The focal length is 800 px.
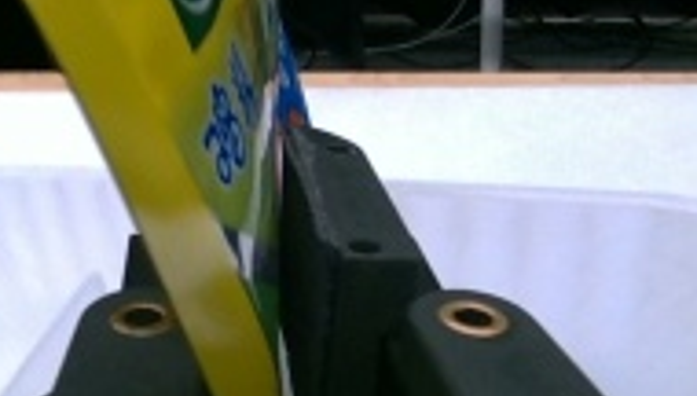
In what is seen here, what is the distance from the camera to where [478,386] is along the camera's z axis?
66 millimetres

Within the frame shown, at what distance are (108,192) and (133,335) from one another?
17.7cm

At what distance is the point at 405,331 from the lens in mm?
75

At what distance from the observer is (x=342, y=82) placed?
0.47 metres

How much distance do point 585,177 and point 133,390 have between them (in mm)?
327

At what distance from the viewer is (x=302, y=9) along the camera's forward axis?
1747mm

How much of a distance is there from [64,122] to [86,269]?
22.4cm

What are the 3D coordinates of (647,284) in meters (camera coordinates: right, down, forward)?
(0.069, 0.020, 0.207)

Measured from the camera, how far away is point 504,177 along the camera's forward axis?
0.37 m

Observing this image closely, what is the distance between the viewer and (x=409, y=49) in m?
2.03

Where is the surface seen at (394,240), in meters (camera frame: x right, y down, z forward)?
(0.004, 0.004, 0.082)

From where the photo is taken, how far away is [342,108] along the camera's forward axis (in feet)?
1.45

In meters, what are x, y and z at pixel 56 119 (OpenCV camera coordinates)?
(-0.176, -0.047, 0.458)

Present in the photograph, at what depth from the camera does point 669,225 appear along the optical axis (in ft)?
0.64

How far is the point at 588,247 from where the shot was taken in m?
0.21

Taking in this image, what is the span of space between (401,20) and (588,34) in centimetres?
44.0
